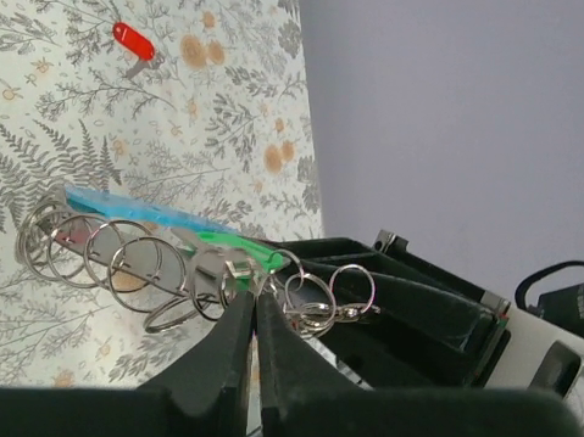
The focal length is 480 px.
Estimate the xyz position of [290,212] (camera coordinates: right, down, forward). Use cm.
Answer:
(-0.3, -0.8, 69.5)

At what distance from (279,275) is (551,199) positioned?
55.1 centimetres

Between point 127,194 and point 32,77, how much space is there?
13.2 centimetres

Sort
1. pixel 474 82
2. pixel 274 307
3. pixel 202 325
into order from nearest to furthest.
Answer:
pixel 274 307
pixel 202 325
pixel 474 82

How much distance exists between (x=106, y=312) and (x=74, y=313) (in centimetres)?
3.2

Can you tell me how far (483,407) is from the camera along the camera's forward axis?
3.4 centimetres

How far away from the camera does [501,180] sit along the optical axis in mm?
687

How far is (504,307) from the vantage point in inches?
8.67

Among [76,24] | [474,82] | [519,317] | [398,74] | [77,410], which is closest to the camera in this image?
[77,410]

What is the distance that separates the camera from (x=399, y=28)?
29.20 inches

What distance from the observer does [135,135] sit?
0.476 metres

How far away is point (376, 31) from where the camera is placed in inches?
29.95

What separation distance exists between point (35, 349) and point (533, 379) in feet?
1.186

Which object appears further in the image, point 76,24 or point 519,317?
point 76,24

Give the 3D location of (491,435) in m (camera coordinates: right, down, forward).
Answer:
(0.014, 0.015, 0.033)

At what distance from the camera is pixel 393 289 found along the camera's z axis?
0.744ft

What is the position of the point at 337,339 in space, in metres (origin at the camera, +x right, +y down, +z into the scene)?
(0.022, 0.060, 0.236)

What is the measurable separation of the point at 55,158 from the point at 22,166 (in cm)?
3.1

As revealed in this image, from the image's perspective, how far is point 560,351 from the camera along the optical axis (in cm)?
18.5

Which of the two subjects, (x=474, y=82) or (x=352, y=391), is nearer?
(x=352, y=391)

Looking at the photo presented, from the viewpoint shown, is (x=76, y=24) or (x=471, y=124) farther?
(x=471, y=124)

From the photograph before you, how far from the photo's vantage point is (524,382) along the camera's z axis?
0.202m

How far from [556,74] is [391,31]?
242 mm
